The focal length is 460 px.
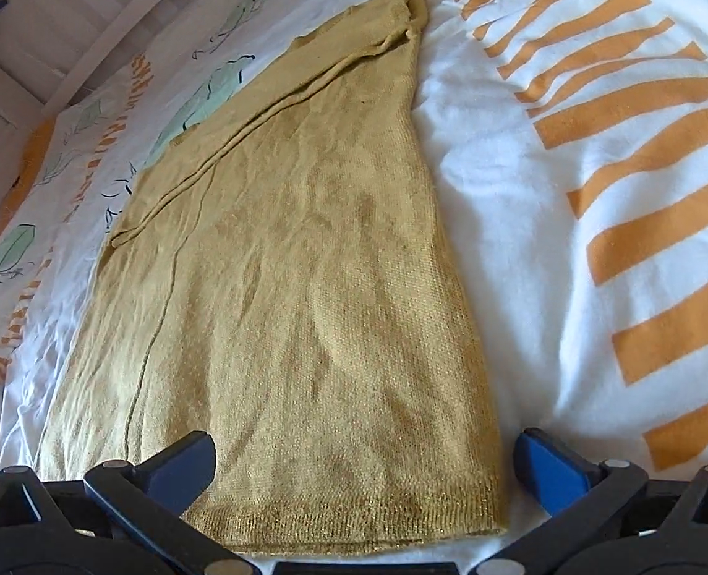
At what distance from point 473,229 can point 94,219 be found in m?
0.67

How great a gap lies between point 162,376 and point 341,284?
117 millimetres

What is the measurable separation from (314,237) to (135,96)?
115.4 centimetres

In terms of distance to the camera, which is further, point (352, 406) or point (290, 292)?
point (290, 292)

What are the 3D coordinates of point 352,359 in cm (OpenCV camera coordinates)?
(-0.1, 2.5, 16.3)

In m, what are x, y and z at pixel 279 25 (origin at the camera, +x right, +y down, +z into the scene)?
(-0.107, -0.377, 0.578)

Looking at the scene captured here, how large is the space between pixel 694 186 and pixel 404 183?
11.9 centimetres

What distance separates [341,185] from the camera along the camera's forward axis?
23.4 centimetres

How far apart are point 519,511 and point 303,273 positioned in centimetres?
13.4

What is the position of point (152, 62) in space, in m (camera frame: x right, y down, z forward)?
(-0.565, -0.645, 1.102)

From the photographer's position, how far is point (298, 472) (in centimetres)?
15.2

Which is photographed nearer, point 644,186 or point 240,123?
point 644,186

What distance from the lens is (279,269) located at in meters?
0.22

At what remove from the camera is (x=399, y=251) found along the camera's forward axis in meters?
0.17

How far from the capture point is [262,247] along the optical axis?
9.64 inches

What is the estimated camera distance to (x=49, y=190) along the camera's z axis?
35.67 inches

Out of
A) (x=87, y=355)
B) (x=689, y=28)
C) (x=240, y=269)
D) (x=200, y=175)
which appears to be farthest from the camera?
(x=200, y=175)

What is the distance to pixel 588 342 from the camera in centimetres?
11.9

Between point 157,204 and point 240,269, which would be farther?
point 157,204

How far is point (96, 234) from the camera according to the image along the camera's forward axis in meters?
0.59

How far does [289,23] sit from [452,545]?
2.088ft

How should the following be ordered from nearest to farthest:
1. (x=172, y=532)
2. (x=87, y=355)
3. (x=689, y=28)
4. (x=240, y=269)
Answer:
(x=172, y=532) → (x=689, y=28) → (x=240, y=269) → (x=87, y=355)

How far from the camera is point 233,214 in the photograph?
28.6cm
